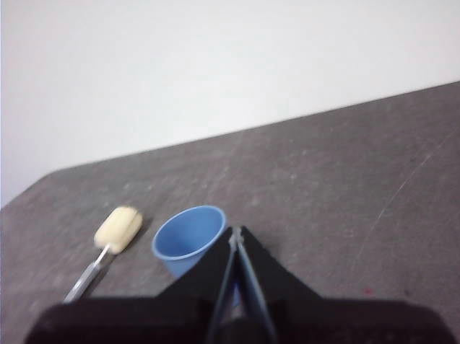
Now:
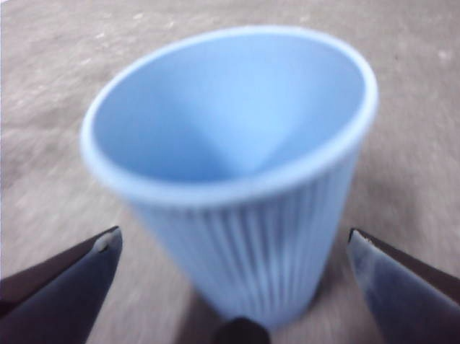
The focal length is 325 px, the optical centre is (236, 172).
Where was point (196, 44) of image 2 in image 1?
[177, 215]
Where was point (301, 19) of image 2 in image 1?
[224, 169]
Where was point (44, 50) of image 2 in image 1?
[71, 222]
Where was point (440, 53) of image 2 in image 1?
[291, 176]
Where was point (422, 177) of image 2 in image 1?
[281, 238]
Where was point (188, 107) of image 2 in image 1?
[179, 236]
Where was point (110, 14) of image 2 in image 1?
[107, 188]
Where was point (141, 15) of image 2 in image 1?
[129, 184]
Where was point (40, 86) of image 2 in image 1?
[80, 245]
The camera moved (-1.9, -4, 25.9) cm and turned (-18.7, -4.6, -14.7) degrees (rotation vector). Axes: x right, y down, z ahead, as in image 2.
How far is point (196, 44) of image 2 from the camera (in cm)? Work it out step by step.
Same point in image 1: (177, 215)
Lens distortion: small
Corrected for the turn = (177, 215) rotated by (18.7, 4.6, 14.7) degrees = (208, 96)
Parallax in y = 96 - 44 = 52 px
Pixels from centre = 96 - 172 = -76 px
Depth = (focal length * move down - pixels from centre * move ahead) / parallax = (325 * (-4) - (-76) * 25.9) / 52 = (-1300 - (-1968.4)) / 52 = 668.4 / 52 = 12.9 cm
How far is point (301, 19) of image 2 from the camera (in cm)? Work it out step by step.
Same point in image 1: (224, 169)
Lens distortion: small
Corrected for the turn = (224, 169) rotated by (18.7, 4.6, 14.7) degrees = (266, 60)
Parallax in y = 60 - 19 = 41 px
Pixels from centre = 60 - 172 = -112 px
Depth = (focal length * move down - pixels from centre * move ahead) / parallax = (325 * (-4) - (-112) * 25.9) / 41 = (-1300 - (-2900.8)) / 41 = 1600.8 / 41 = 39.0 cm
